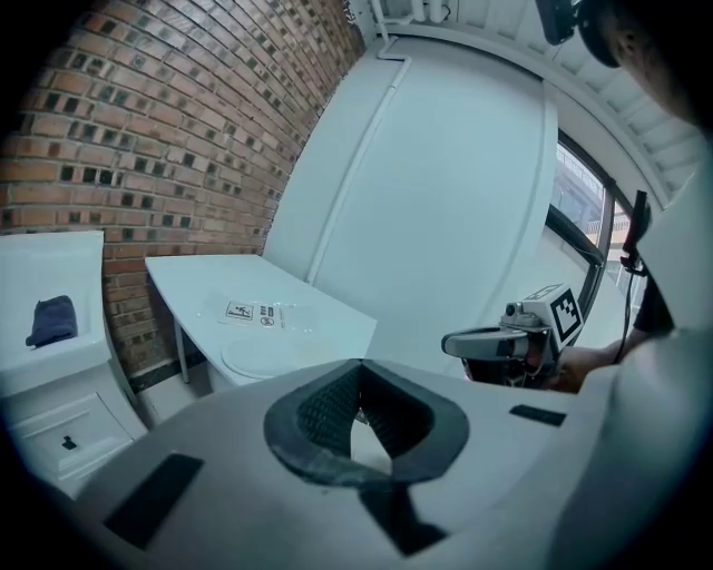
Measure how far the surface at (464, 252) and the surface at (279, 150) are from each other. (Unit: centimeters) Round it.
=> As the crow flies, the surface at (464, 252) to the surface at (279, 150) is 108 cm.
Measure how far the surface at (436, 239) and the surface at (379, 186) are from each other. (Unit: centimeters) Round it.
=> As the crow flies, the surface at (436, 239) to the surface at (379, 186) is 38 cm.
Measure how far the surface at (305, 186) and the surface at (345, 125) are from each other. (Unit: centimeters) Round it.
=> As the crow flies, the surface at (305, 186) to the surface at (345, 125) is 44 cm.
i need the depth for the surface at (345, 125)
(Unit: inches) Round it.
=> The surface at (345, 125) appears at a camera distance of 30 in.
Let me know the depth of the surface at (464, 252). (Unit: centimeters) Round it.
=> Seen from the camera, the surface at (464, 252) lies at a depth of 70 cm.
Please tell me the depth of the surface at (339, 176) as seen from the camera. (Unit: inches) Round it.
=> The surface at (339, 176) is at a depth of 32 in.
